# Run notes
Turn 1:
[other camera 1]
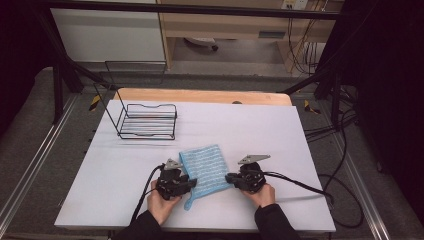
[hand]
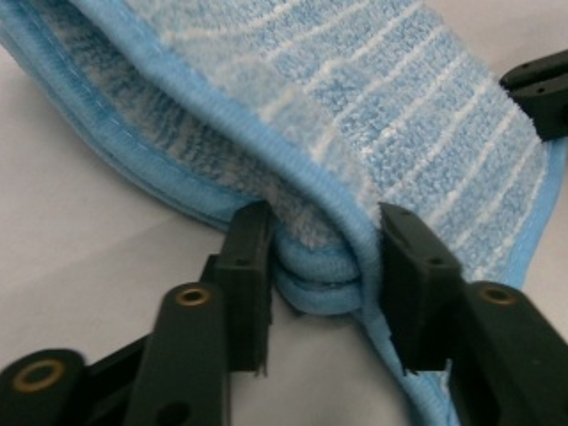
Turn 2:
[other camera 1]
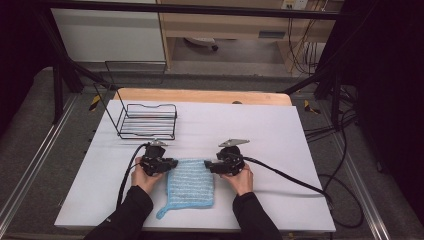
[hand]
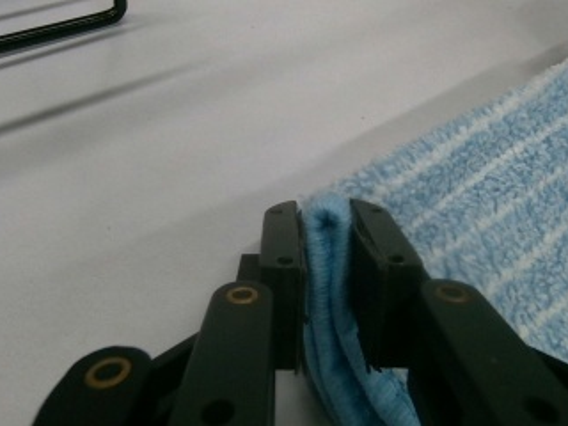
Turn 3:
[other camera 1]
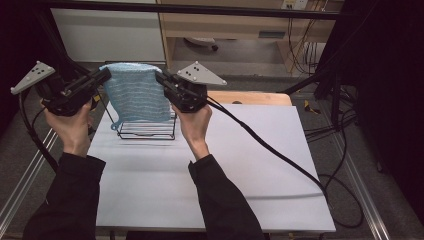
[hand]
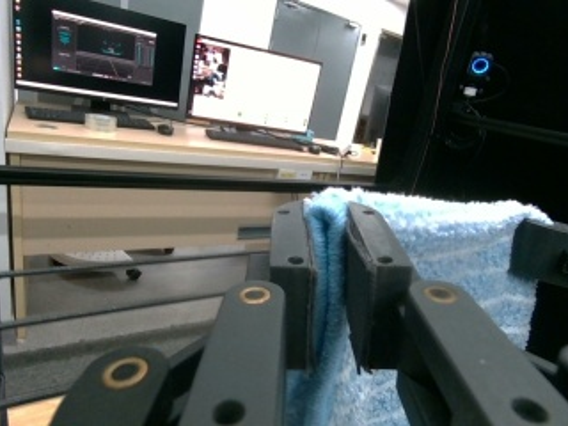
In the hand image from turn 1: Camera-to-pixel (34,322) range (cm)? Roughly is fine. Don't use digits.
nine centimetres
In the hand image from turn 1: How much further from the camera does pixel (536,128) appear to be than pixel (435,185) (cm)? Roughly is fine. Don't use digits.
five centimetres
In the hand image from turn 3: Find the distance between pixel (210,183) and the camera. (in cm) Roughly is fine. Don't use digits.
one hundred twelve centimetres
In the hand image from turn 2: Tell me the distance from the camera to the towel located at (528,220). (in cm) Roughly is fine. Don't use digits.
eleven centimetres
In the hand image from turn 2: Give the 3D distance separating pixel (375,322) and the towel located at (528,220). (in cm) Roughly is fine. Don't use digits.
six centimetres
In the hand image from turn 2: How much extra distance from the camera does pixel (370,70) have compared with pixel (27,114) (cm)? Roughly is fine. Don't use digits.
four centimetres
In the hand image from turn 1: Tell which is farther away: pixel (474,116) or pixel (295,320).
pixel (474,116)
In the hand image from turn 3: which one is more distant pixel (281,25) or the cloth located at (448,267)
pixel (281,25)
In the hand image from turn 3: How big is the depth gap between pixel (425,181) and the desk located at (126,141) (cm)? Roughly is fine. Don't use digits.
twenty-five centimetres
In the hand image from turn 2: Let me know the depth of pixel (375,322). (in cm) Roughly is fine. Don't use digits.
seven centimetres
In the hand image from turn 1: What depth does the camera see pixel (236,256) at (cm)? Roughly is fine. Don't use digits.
seven centimetres
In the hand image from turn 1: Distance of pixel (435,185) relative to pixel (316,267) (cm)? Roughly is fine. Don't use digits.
five centimetres
